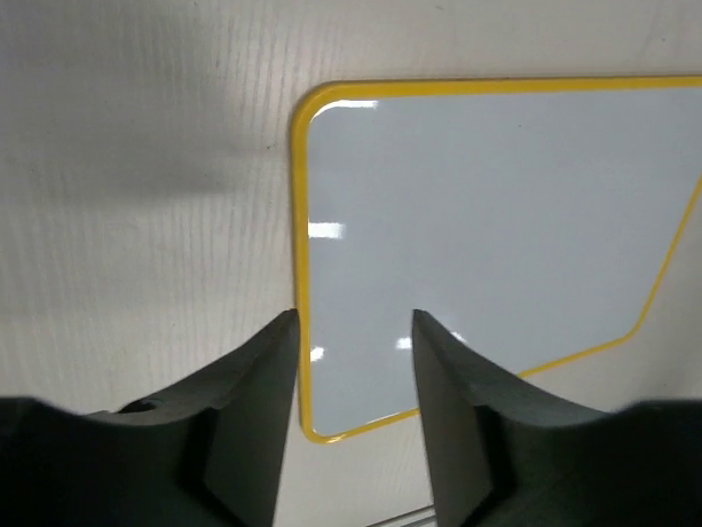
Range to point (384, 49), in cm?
18.4cm

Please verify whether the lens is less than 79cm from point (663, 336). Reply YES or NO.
YES

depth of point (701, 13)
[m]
0.245m

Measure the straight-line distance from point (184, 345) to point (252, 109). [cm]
11.1cm

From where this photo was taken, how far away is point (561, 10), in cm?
20.9cm

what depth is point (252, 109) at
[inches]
6.8in

